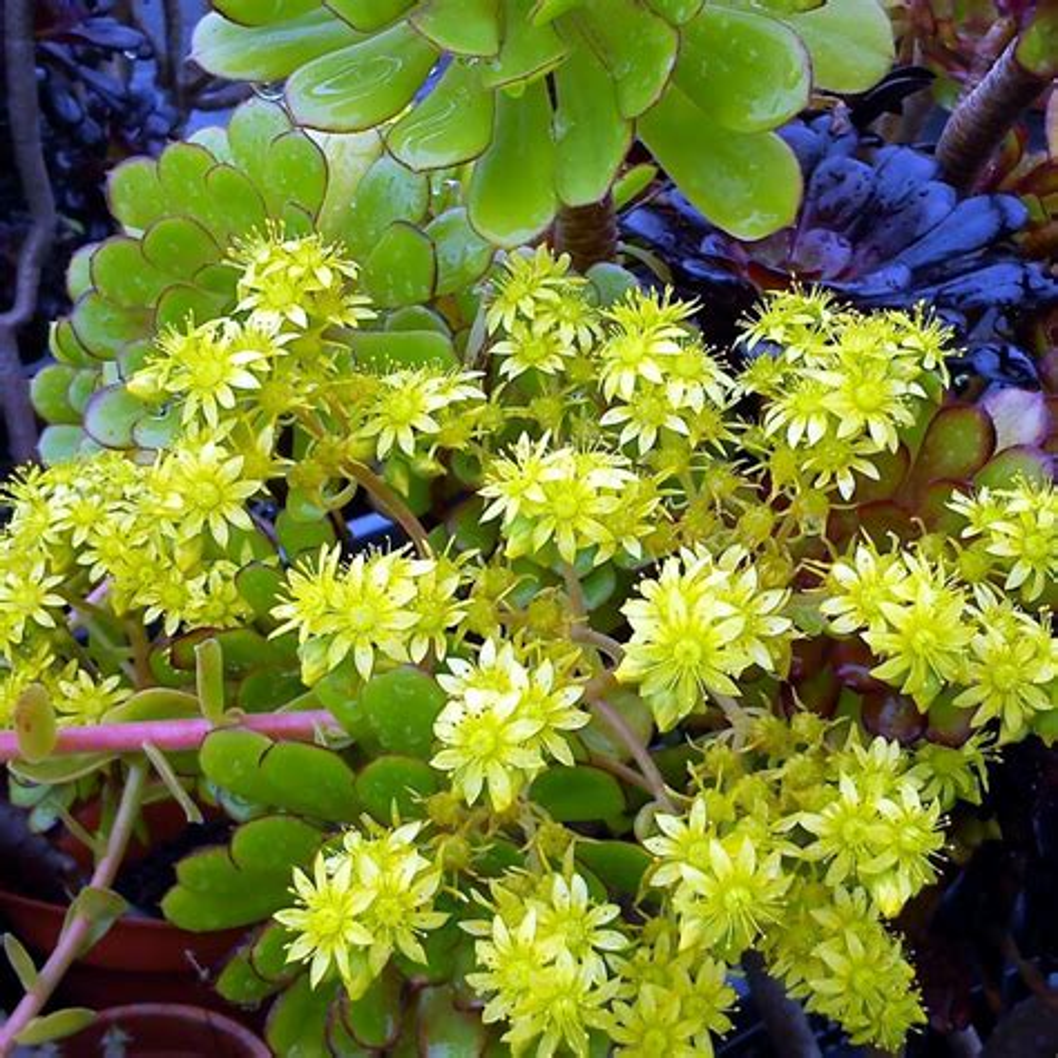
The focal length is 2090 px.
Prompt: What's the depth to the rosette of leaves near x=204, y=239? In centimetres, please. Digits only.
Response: 58.9

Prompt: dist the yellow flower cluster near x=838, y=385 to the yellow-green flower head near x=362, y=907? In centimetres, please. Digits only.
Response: 16.3

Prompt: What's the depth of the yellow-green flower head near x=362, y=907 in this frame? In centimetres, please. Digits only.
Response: 44.2

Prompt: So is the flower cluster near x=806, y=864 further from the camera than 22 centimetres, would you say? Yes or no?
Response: Yes

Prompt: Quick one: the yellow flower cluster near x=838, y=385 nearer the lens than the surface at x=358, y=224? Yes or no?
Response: Yes

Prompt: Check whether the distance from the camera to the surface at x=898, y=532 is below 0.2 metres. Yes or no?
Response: No

